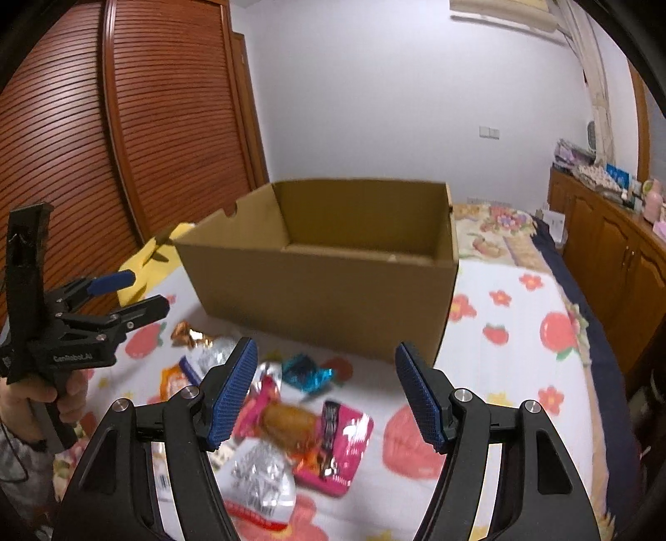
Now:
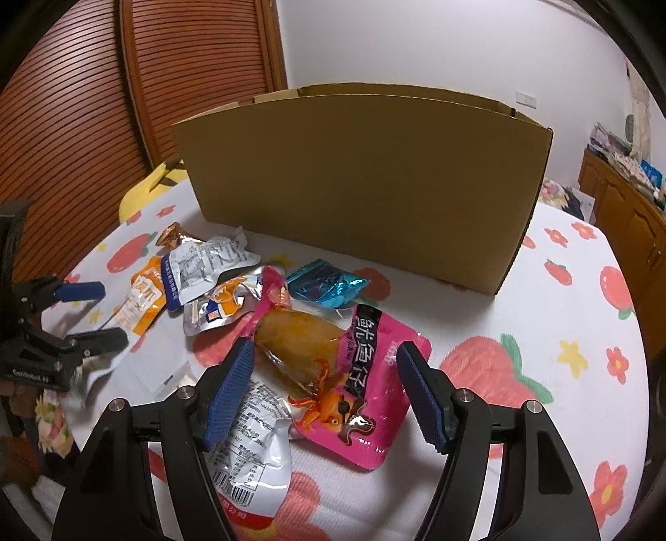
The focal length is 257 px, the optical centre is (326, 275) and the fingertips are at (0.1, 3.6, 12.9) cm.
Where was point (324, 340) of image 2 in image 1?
[306, 420]
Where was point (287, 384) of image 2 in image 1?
[284, 447]
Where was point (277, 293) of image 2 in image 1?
[272, 391]
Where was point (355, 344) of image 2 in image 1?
[325, 423]
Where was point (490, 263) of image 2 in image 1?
[422, 351]
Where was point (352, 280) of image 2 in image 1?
[324, 373]
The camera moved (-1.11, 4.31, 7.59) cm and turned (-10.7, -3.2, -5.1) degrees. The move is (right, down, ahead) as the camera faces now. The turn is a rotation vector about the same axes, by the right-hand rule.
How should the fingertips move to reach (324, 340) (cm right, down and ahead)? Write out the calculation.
Same point in image 1: (306, 420)
Lens distortion: too large to triangulate
Estimated depth: about 11.3 cm
Right of the camera = (x - centre x) * depth / focal length = (324 - 326) * 11.3 / 257 = -0.1 cm
Down from the camera = (y - centre y) * depth / focal length = (340 - 275) * 11.3 / 257 = 2.9 cm
From the fingertips = (right, down, depth) - fingertips = (-0.1, 2.9, 11.3) - (0.1, 3.6, 12.9) = (-0.2, -0.7, -1.6) cm
Between the fingers? maybe
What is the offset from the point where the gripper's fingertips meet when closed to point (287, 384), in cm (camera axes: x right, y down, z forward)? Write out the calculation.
Same point in image 1: (284, 447)
Lens distortion: too large to triangulate
Estimated depth: about 11.5 cm
Right of the camera: about -1.9 cm
Down from the camera: about 5.3 cm
From the fingertips = (right, down, depth) - fingertips = (-1.9, 5.3, 11.5) - (0.1, 3.6, 12.9) = (-2.0, 1.7, -1.4) cm
Between the fingers? maybe
